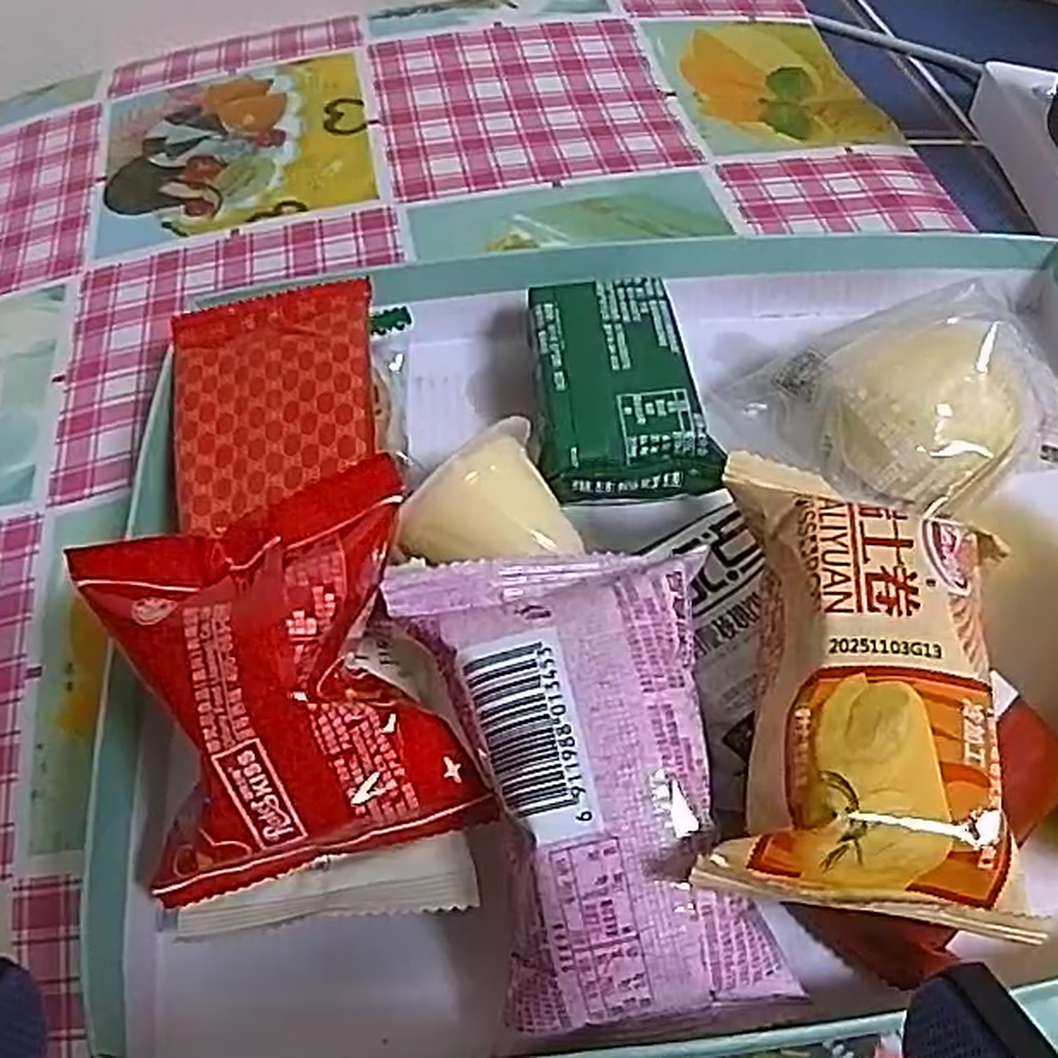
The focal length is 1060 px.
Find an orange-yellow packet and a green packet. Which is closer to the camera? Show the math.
Orange-yellow packet: pixel (879, 721), depth ≈ 17.4 cm
Green packet: pixel (616, 394), depth ≈ 27.4 cm
Depths: 17.4 < 27.4
Closer: orange-yellow packet
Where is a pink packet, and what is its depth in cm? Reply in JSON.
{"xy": [596, 773], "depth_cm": 19.3}
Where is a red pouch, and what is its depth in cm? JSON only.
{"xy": [286, 687], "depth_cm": 19.1}
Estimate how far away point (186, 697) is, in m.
0.19
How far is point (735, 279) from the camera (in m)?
0.32
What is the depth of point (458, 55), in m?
0.42
